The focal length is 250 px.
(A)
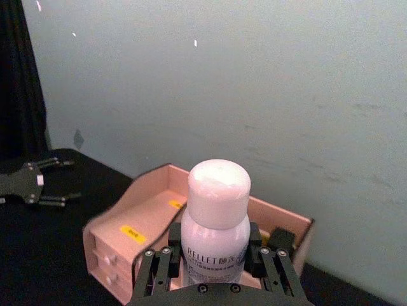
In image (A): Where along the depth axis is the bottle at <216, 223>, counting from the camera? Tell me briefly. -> Close to 12.3 centimeters.
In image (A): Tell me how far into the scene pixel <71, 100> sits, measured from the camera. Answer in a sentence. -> I'd estimate 80.9 centimeters.
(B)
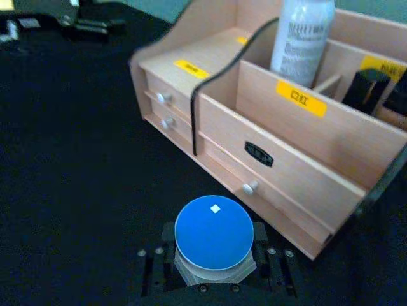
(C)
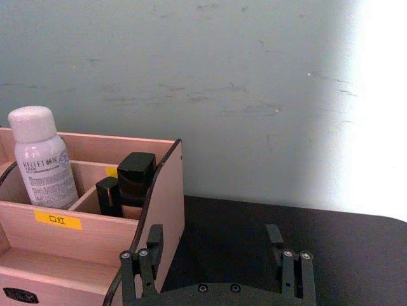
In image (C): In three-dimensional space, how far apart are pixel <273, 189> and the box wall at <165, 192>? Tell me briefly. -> Just about 22.2 centimeters.
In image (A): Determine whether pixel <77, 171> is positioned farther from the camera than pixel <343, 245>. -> Yes.
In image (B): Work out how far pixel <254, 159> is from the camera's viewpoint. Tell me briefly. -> 22.3 centimeters, roughly.
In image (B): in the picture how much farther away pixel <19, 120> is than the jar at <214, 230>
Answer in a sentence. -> I'd say 21.2 centimeters.
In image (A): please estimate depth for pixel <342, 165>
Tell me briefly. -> 39.2 centimeters from the camera.
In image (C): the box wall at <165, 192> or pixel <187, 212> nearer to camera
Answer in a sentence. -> The box wall at <165, 192> is the nearer one.
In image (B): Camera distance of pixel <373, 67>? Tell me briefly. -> Estimated at 21.9 centimeters.
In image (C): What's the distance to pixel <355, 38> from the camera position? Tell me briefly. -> Depth: 31.1 centimeters.
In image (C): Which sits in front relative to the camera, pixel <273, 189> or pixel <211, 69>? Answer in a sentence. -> Pixel <211, 69> is closer to the camera.
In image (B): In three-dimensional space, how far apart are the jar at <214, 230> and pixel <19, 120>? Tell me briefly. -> Around 35.9 centimeters, point to point.
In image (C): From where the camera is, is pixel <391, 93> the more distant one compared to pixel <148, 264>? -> Yes.
